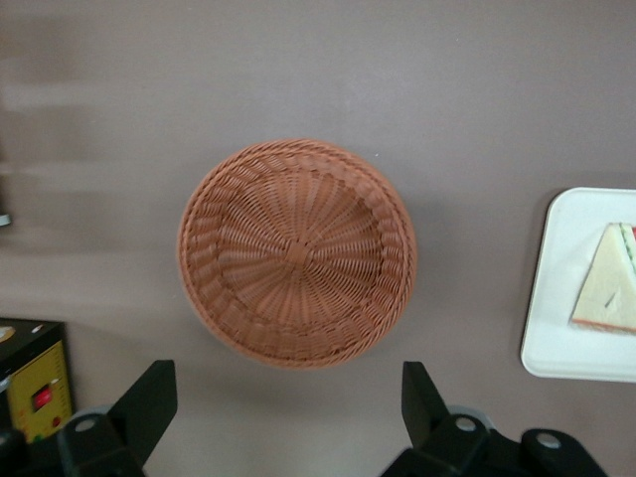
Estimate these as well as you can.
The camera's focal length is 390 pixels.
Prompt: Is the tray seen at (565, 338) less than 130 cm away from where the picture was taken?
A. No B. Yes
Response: B

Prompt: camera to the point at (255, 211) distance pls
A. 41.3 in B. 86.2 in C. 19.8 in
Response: C

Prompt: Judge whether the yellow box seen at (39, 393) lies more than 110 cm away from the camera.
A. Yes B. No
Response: B

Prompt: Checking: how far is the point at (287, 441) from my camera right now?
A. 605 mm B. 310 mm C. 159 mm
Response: A

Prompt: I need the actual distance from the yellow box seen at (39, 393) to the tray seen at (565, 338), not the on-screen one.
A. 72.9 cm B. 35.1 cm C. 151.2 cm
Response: A

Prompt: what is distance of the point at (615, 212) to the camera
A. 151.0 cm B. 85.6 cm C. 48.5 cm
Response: C

